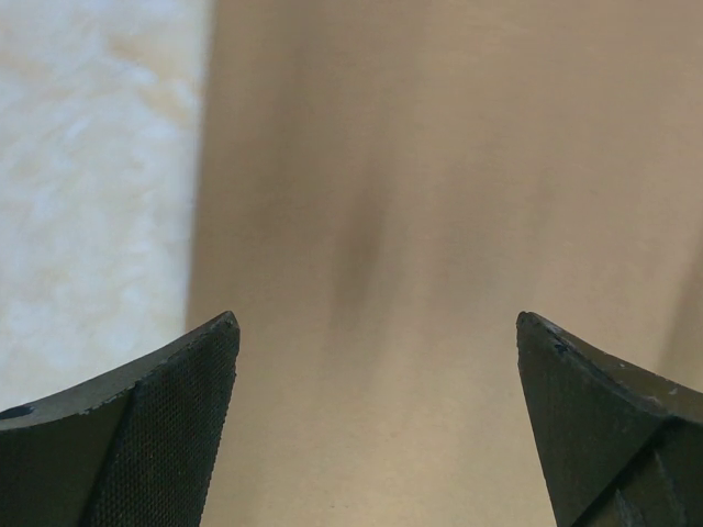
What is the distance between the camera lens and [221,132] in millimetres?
219

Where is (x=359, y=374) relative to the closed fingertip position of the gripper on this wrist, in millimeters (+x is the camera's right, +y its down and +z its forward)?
(-4, 37, 91)

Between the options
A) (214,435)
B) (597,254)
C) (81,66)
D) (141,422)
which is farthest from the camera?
(597,254)

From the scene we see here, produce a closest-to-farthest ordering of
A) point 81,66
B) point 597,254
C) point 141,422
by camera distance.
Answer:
point 141,422 → point 81,66 → point 597,254

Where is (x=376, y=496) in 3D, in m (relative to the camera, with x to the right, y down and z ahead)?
(0.013, 0.124, 0.250)

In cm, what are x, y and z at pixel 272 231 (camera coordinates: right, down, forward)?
(-3.7, -1.5, 22.7)

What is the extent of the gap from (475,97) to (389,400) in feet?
0.510

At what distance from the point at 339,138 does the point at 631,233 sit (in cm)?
15.6

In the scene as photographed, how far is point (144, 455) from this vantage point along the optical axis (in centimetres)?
9.0

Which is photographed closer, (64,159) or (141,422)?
(141,422)

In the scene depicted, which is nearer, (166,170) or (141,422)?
(141,422)

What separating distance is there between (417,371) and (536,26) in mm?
177

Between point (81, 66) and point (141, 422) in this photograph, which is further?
point (81, 66)

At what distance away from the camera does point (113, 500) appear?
80 mm

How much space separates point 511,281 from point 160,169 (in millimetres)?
176

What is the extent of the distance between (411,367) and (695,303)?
0.517 feet

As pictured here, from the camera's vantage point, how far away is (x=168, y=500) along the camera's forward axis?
0.101 m

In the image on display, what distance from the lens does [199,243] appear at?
0.226 m

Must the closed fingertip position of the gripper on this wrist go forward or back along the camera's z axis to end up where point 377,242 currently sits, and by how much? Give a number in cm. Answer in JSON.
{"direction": "forward", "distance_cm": 8.1}

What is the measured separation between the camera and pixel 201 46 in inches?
8.39

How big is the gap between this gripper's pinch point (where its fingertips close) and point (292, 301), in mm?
91

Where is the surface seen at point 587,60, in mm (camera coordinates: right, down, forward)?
(114, -98, 221)

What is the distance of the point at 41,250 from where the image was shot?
0.733 ft

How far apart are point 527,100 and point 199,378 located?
19.3cm

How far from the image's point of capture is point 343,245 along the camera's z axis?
230mm

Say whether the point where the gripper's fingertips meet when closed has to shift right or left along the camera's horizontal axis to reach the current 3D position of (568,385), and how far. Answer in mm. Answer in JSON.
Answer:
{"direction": "right", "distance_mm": 42}

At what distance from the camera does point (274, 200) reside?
225mm
